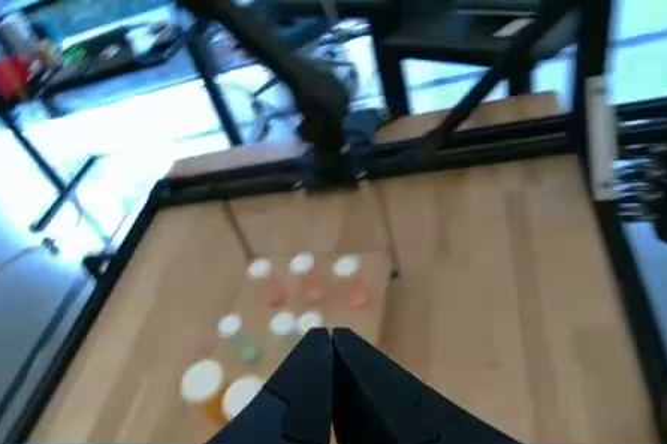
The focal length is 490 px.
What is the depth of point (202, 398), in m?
0.462
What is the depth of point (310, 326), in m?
0.485
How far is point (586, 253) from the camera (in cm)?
56.5
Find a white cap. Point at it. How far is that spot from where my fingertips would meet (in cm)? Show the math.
Where the fingertips would meet: at (327, 357), depth ≈ 11.0 cm
White cap: at (204, 378), depth ≈ 47.7 cm
Forward = object depth - fingertip depth = 47.7 - 11.0 = 36.7 cm
Right of the fingertips ≈ -8.7 cm
Down from the fingertips ≈ 8.5 cm
Distance = sqrt(forward^2 + right^2 + down^2) = sqrt(36.7^2 + (-8.7)^2 + 8.5^2) = 38.7 cm
